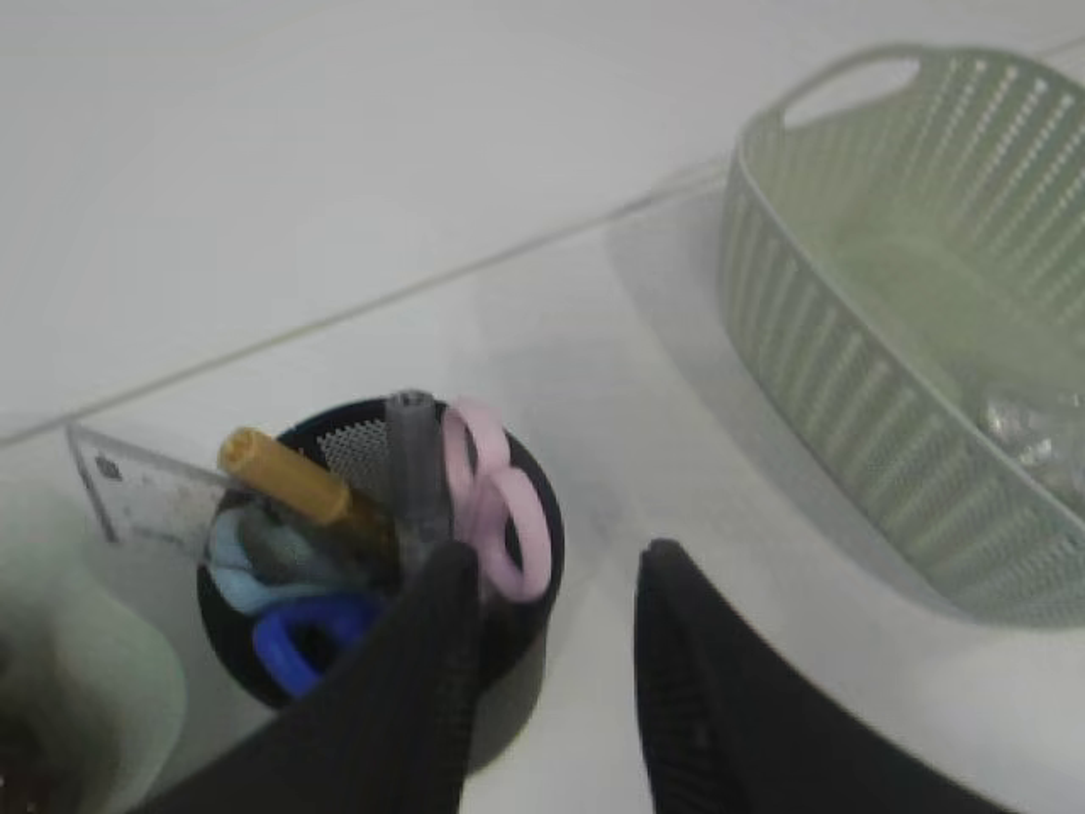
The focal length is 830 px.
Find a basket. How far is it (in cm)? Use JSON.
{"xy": [846, 340], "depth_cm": 26.1}
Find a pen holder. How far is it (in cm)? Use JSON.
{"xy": [509, 652], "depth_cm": 18.4}
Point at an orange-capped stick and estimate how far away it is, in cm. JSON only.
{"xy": [289, 485], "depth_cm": 19.4}
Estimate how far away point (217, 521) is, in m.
0.19
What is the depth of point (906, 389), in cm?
24.6
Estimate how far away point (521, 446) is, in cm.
21.1
